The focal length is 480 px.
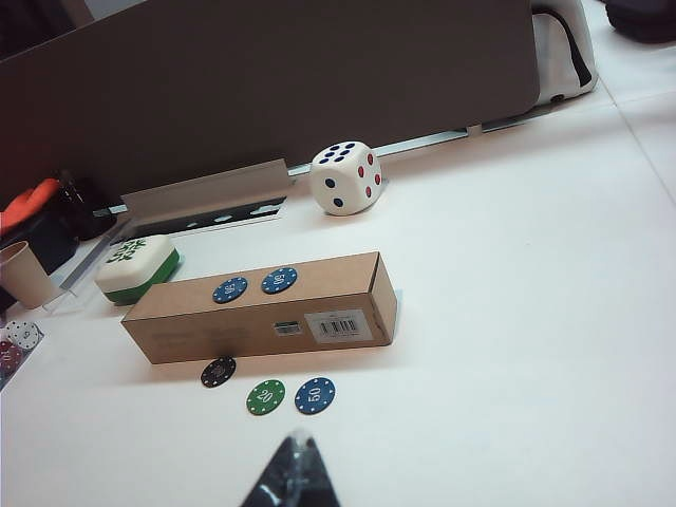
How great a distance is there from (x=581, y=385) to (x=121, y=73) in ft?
2.731

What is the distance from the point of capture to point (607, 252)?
0.470 meters

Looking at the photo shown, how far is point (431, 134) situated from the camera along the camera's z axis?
79.3cm

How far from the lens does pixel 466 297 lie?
0.484 m

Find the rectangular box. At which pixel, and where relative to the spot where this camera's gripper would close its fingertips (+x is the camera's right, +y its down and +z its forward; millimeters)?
(255, 311), offset (-79, 21, 380)

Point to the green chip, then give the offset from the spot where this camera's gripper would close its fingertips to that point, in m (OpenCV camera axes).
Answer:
(265, 397), offset (-0.066, 0.102, 0.364)

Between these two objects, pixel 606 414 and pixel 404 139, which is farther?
pixel 404 139

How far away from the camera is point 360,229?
66.1cm

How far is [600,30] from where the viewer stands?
0.985m

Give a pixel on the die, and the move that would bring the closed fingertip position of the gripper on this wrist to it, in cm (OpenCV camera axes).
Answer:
(348, 177), offset (1.4, -14.0, 56.8)

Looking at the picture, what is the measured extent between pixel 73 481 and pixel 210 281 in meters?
0.229

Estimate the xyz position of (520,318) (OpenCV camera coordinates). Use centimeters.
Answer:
(16.0, 6.0, 43.7)

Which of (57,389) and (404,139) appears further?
(404,139)

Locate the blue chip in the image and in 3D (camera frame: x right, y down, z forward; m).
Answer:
[315,394], at (-0.026, 0.130, 0.440)

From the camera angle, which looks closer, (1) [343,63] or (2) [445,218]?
(2) [445,218]

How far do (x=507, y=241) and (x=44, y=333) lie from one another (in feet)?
2.187

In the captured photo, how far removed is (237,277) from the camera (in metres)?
0.529

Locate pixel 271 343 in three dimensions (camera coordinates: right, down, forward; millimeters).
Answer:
(-75, 95, 498)

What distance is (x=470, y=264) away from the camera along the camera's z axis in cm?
52.2

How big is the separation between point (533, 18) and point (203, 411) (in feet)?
2.250

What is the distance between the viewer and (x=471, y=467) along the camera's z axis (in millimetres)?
340
